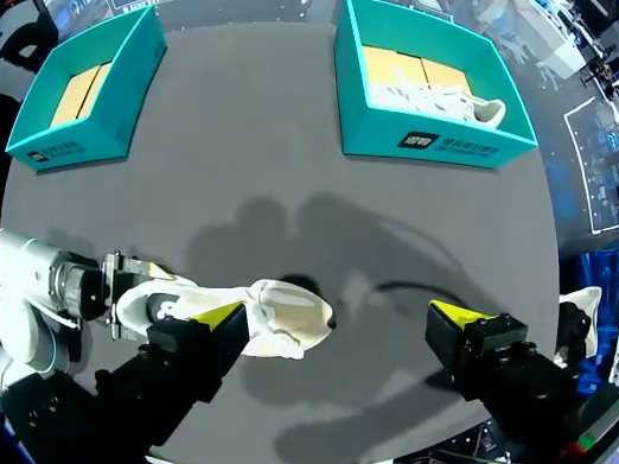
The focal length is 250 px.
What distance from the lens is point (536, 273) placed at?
42.4cm

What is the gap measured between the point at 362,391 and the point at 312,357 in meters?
0.11

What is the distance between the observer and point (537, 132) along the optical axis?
498 mm

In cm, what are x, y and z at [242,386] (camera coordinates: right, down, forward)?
(-11.3, 24.7, 33.9)

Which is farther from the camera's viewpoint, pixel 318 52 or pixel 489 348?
pixel 318 52

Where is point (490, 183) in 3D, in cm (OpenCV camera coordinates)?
(39.2, -10.3, 43.9)

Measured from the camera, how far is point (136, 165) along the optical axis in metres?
0.37

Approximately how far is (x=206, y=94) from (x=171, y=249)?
29.2cm

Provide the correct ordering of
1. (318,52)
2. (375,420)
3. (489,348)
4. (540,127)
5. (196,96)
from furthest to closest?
(540,127) > (318,52) > (196,96) > (375,420) > (489,348)

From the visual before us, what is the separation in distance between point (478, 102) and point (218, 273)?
0.56 m

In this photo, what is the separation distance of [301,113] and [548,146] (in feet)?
2.54

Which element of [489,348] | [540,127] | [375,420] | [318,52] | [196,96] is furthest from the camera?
[540,127]

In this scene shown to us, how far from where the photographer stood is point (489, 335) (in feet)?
0.20

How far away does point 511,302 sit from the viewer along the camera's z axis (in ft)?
1.33

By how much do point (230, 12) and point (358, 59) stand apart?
16.39 inches

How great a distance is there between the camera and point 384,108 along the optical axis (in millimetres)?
275

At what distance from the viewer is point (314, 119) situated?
0.41m

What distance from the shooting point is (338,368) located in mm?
359

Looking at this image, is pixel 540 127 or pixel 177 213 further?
pixel 540 127

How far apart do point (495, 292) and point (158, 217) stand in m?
0.65

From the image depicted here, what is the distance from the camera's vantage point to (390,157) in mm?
417

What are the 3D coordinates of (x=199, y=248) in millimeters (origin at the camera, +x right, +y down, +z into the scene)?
(-171, 27, 366)

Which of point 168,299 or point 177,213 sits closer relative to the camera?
point 168,299
